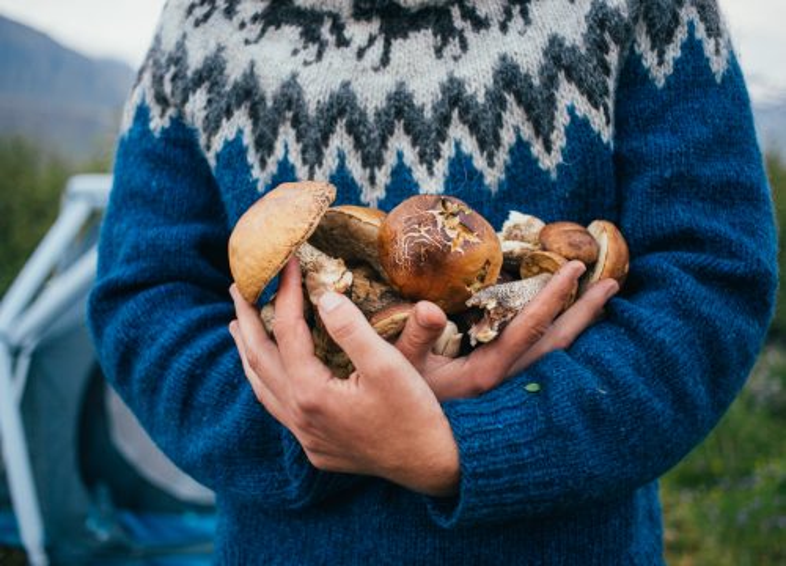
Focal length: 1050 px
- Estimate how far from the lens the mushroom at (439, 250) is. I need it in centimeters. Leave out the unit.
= 72.3
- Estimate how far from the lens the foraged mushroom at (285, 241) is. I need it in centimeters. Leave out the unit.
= 72.5
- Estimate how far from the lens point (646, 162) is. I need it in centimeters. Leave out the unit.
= 85.6
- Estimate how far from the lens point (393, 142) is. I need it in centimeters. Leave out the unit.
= 91.4
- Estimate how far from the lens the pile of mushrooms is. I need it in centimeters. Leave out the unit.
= 72.5
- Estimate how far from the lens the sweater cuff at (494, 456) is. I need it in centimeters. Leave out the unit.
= 75.8
